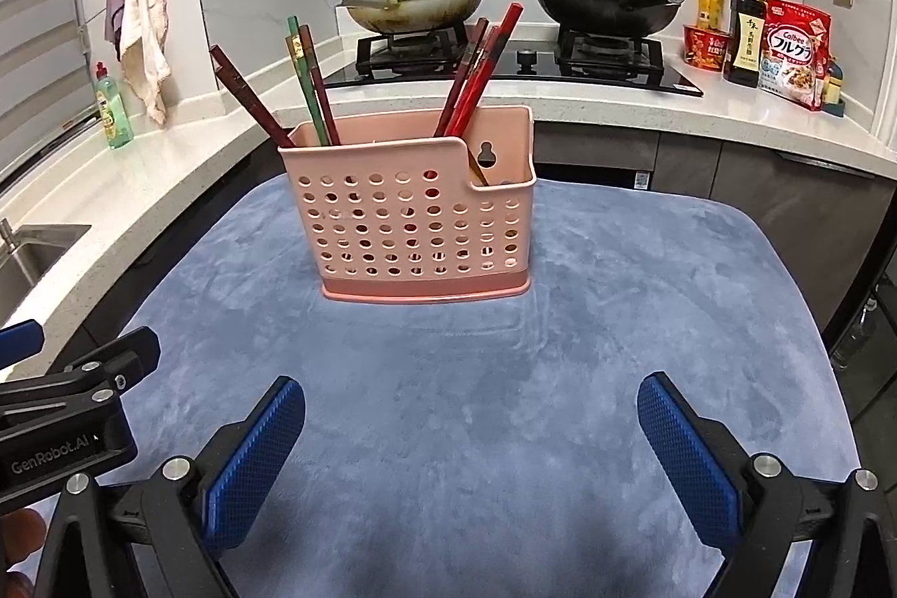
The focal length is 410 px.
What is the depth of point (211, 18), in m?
0.580
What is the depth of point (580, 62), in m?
0.754
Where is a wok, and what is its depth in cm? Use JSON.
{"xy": [422, 2], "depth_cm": 69.3}
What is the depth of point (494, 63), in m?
0.229
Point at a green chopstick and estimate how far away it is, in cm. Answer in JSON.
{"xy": [293, 42], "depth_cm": 27.3}
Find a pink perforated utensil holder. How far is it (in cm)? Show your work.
Location: (396, 219)
Endpoints: (298, 212), (532, 200)
Apparent size = √((532 - 298)² + (212 - 200)²) = 234 px
True size ≈ 18.0 cm
Depth = focal length · true size / apparent size = 410 · 18.0 / 234 = 31.5 cm
